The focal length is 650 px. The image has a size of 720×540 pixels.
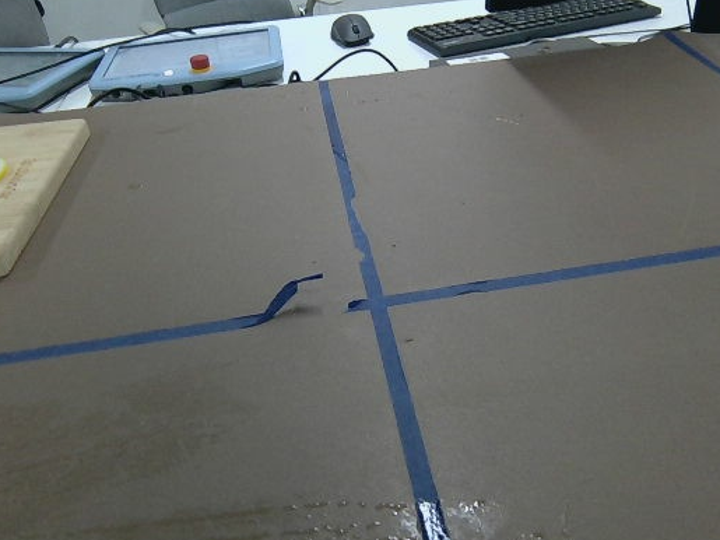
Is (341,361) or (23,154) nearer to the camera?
(341,361)

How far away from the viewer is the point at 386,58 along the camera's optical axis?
1075 millimetres

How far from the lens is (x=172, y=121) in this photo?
648 mm

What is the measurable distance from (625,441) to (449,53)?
0.883 metres

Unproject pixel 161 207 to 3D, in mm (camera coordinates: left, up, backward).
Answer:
(154, 48, -505)

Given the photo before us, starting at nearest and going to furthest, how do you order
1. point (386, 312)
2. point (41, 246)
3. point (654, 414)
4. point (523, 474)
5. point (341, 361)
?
point (523, 474) < point (654, 414) < point (341, 361) < point (386, 312) < point (41, 246)

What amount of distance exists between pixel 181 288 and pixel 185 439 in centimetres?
12.7

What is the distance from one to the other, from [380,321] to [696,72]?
0.493 meters

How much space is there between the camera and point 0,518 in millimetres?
287

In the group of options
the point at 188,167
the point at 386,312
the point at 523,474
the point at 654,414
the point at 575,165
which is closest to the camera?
the point at 523,474

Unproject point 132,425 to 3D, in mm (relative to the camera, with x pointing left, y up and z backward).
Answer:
(113, -78, -325)

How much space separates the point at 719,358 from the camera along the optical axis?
0.331 m

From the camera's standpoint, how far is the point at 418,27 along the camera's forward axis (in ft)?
3.783

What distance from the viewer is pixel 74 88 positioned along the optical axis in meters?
1.049

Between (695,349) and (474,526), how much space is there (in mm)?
162

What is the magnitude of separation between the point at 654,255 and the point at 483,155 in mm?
177

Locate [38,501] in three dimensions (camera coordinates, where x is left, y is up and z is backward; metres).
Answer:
(0.144, -0.104, -0.293)

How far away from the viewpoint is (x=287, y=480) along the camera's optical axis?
11.46 inches

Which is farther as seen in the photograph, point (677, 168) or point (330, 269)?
point (677, 168)

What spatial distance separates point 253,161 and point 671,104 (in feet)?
1.272

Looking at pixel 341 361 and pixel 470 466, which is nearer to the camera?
pixel 470 466

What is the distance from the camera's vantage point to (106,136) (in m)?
0.626

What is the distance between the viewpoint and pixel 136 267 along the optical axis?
0.439 meters
